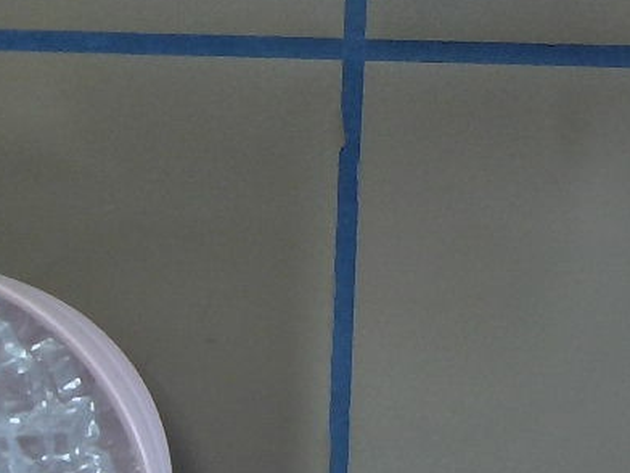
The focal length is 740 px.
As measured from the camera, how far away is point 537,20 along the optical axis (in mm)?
333

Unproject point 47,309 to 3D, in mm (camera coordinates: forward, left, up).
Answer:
(280, 96, -26)

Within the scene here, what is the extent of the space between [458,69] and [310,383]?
0.163 m

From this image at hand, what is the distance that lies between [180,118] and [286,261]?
0.276 ft

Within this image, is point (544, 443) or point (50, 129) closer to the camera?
point (544, 443)

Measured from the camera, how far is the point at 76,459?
30.5 centimetres

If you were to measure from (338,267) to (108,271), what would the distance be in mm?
110

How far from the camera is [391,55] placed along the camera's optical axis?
344 millimetres

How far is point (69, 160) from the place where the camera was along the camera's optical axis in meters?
0.367

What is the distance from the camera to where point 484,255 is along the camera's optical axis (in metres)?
0.342

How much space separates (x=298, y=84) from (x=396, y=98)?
0.047m

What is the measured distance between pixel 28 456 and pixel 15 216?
12.1cm

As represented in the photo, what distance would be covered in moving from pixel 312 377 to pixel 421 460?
0.215 feet

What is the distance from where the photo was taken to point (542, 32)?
0.333 m

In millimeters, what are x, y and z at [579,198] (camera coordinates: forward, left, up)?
(335, -123, 18)

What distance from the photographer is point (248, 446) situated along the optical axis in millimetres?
362

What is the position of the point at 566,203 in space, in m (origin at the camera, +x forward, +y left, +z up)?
(0.336, -0.117, 0.015)

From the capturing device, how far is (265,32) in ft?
1.153

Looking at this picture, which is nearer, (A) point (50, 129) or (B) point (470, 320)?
(B) point (470, 320)

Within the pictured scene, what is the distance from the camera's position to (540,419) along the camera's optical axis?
0.342 m
